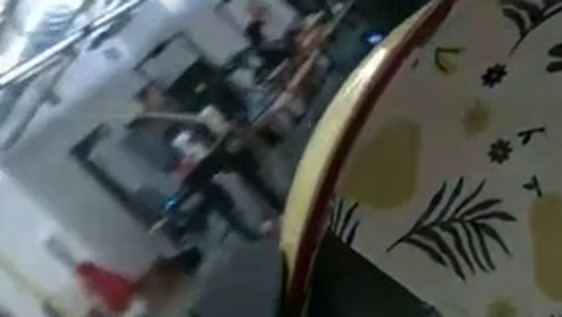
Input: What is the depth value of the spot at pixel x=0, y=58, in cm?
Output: It's roughly 414.1 centimeters from the lens.
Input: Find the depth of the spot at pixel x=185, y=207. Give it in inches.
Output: About 186.2 inches.
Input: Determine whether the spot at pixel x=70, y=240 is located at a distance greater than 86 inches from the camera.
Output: yes
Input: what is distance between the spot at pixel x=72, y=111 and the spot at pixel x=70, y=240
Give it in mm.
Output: It comes to 921 millimeters.
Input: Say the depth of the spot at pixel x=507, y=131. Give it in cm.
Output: Roughly 14.3 centimeters.
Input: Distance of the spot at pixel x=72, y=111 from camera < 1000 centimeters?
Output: yes
